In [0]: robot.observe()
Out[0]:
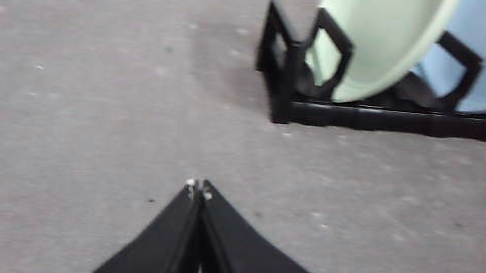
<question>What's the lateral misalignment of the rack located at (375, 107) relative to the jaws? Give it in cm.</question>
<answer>right: 16.2</answer>
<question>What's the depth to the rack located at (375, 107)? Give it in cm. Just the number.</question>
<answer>42.6</answer>
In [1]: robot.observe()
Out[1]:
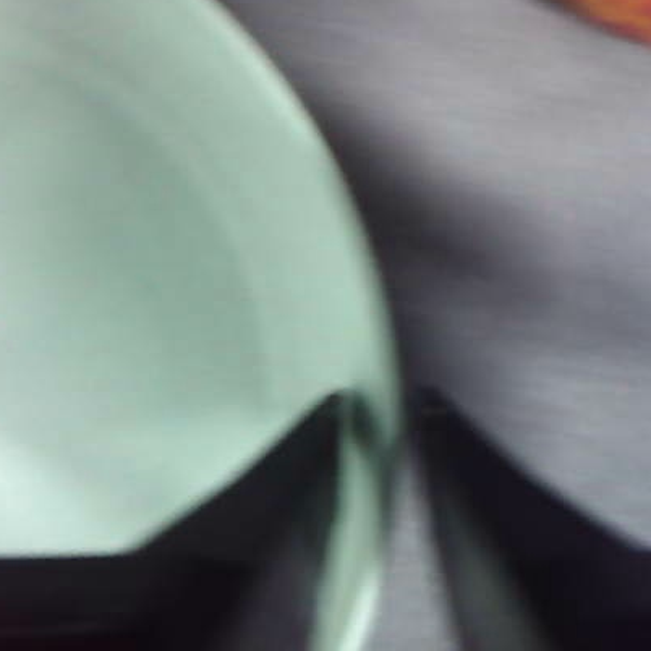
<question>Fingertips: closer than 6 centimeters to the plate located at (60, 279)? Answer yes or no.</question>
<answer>No</answer>
